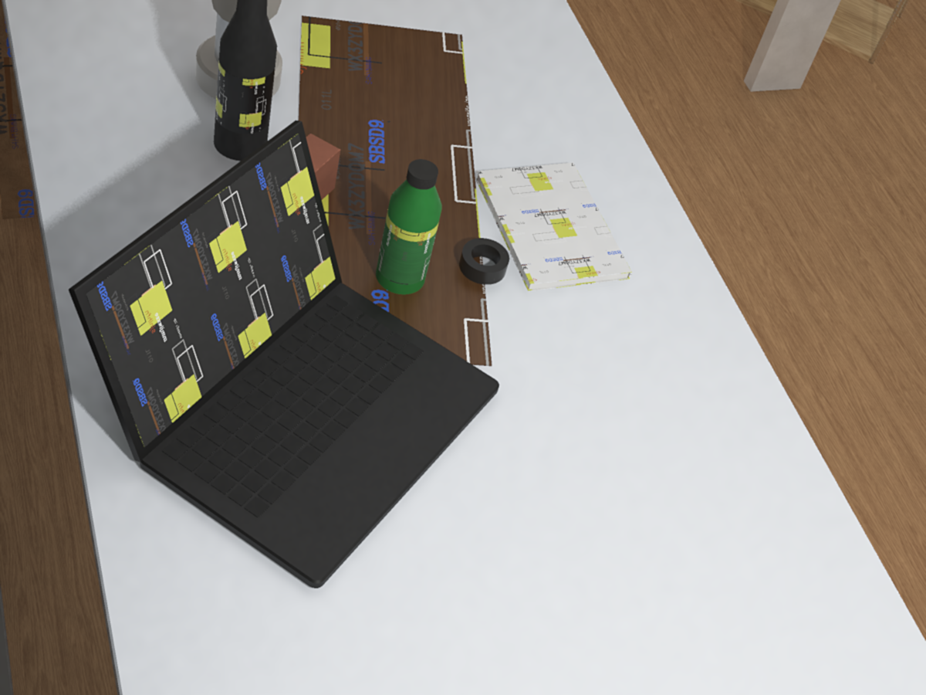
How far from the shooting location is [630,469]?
53.86 inches

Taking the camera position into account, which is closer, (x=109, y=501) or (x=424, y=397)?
(x=109, y=501)

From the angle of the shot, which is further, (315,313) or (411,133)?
(411,133)

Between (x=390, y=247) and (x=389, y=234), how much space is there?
0.051ft

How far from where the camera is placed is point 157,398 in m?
1.253

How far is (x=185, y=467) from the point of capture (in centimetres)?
125.7

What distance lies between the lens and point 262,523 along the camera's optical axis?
4.045 feet

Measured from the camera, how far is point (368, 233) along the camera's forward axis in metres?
1.514

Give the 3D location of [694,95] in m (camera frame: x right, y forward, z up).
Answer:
(0.487, 2.925, 0.529)

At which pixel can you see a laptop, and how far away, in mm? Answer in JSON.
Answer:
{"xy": [270, 367], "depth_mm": 1349}

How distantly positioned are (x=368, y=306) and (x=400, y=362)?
0.258 ft

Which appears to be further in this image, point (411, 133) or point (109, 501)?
point (411, 133)

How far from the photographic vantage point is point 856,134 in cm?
293.9

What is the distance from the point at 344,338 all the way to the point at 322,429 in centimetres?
11.7

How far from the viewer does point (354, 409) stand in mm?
1335

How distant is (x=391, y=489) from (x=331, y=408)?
10.6 cm

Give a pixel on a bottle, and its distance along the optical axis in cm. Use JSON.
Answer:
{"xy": [410, 230], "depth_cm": 139.4}

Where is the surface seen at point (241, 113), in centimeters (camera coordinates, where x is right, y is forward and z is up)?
(-24.0, 150.4, 25.2)

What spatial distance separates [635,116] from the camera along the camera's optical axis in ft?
9.315
